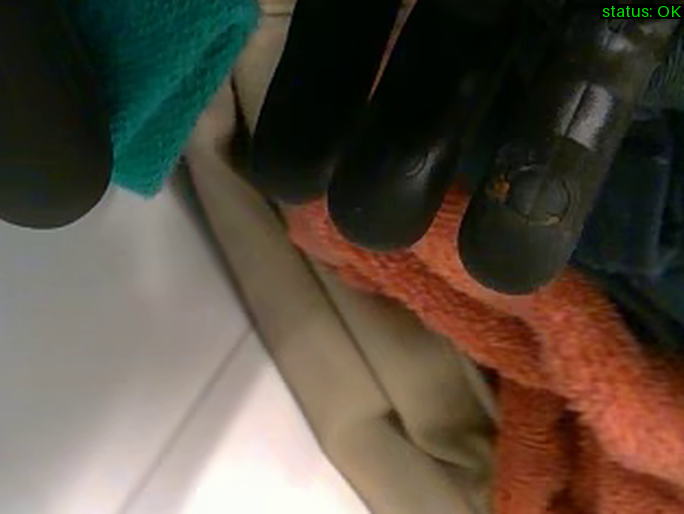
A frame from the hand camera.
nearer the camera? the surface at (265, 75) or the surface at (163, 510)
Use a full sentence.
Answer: Of the surface at (163, 510) and the surface at (265, 75), the one nearer the lens is the surface at (163, 510).
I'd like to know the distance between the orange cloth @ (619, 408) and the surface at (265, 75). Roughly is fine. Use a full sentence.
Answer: Measured point to point, the orange cloth @ (619, 408) and the surface at (265, 75) are 12 cm apart.
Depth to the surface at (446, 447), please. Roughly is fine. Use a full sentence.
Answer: The estimated depth of the surface at (446, 447) from the camera is 25 cm.
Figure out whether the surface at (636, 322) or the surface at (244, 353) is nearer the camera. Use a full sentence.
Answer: Comparing the surface at (244, 353) with the surface at (636, 322), the nearer to the camera is the surface at (636, 322).
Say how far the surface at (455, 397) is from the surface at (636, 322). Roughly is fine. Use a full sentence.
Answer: A string stretched from the surface at (455, 397) to the surface at (636, 322) would measure 6 cm.
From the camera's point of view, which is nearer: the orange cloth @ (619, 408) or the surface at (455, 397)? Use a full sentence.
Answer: Measured from the camera, the closer of the orange cloth @ (619, 408) and the surface at (455, 397) is the orange cloth @ (619, 408).
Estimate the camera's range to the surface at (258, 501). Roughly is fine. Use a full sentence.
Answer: In camera coordinates, the surface at (258, 501) has a depth of 21 cm.
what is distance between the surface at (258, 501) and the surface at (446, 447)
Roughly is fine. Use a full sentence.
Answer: The surface at (258, 501) and the surface at (446, 447) sit about 7 cm from each other.
